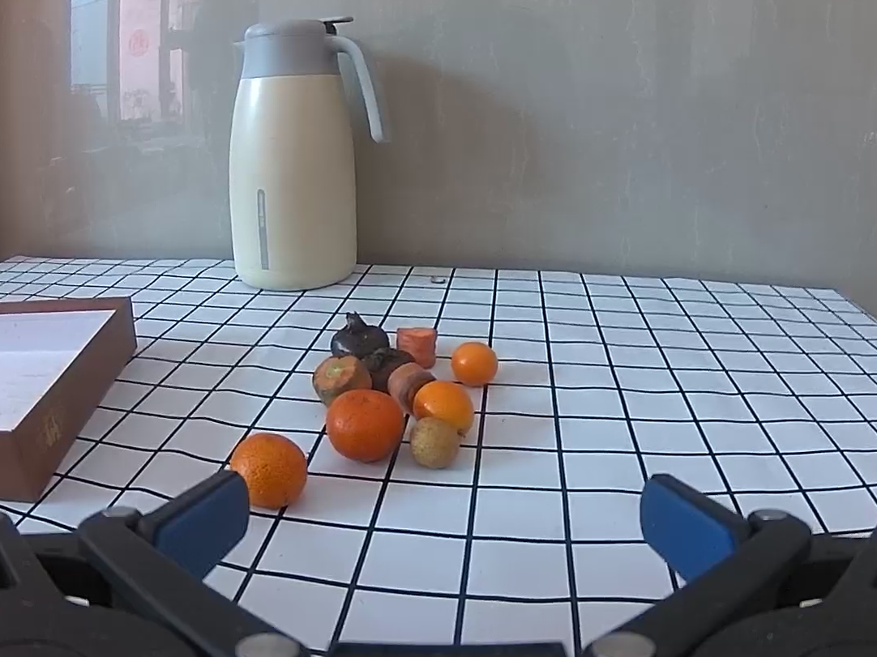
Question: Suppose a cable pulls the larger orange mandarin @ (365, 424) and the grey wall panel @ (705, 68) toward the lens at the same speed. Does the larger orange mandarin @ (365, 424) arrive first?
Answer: yes

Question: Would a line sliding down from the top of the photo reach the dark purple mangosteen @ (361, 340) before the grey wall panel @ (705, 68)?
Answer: no

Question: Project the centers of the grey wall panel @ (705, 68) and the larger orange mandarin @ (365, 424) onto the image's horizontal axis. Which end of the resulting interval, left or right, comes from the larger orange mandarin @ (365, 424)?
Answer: left

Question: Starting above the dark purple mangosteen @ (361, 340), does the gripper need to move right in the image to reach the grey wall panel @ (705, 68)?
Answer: yes

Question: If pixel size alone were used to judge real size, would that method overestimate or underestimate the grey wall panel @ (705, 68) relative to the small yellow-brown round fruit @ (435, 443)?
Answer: underestimate

